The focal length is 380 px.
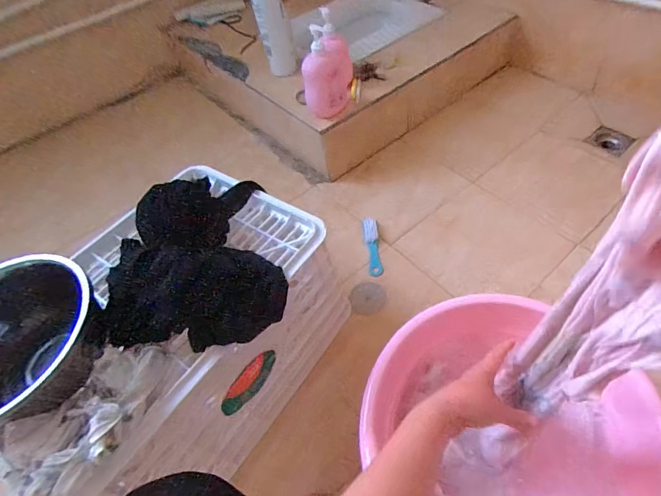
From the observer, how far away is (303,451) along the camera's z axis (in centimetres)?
73.7

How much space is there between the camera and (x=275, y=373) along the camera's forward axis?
65.9 cm

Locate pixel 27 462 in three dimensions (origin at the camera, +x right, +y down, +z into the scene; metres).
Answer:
(-0.310, 0.223, 0.435)

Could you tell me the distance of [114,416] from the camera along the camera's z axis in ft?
1.410

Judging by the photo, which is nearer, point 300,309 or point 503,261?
point 300,309

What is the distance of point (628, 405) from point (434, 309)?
290 millimetres

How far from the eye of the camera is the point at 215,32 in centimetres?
139.8

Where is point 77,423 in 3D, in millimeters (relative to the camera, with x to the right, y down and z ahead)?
(-269, 189, 446)

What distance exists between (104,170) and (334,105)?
25.37 inches

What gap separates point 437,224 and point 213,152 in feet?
2.503

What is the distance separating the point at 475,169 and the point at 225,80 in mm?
902

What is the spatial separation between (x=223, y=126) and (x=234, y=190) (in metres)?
0.752

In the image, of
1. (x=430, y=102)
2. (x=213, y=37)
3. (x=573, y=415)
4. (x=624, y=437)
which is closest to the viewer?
(x=624, y=437)

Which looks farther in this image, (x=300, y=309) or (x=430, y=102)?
(x=430, y=102)

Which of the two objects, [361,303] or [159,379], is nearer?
[159,379]

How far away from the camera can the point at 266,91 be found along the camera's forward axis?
1.119 meters

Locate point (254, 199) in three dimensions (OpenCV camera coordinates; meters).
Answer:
(-0.128, -0.084, 0.677)

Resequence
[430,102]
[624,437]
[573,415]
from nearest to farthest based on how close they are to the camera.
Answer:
[624,437], [573,415], [430,102]

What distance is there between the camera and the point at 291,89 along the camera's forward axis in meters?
1.122

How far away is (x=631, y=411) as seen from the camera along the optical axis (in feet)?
1.539

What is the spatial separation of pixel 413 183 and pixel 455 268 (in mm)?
308

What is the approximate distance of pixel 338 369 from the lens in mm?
779

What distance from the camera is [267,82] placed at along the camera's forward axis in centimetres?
111.7
